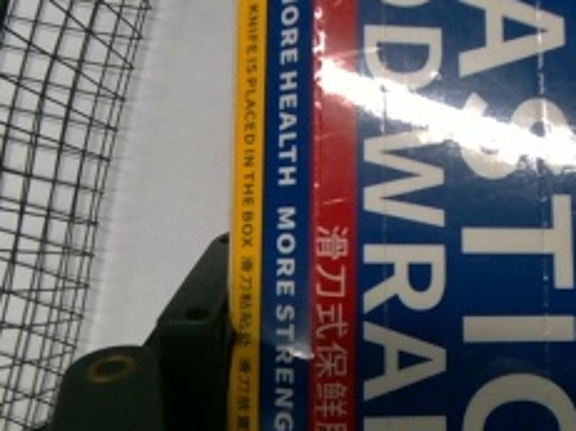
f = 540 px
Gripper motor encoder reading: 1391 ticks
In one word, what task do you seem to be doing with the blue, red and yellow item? Grasping
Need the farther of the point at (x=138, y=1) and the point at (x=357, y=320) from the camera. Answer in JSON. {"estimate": "point at (x=138, y=1)"}
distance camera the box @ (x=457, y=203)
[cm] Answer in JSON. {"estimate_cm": 7.1}
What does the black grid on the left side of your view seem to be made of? Thin wire mesh
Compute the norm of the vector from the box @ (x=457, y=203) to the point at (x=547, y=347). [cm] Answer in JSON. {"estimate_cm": 2.2}
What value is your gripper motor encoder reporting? The gripper motor encoder is reporting 1391 ticks.
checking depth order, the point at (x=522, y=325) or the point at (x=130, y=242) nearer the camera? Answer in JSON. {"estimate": "point at (x=522, y=325)"}
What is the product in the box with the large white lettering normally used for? It is normally used for wrapping and covering food to keep it fresh.
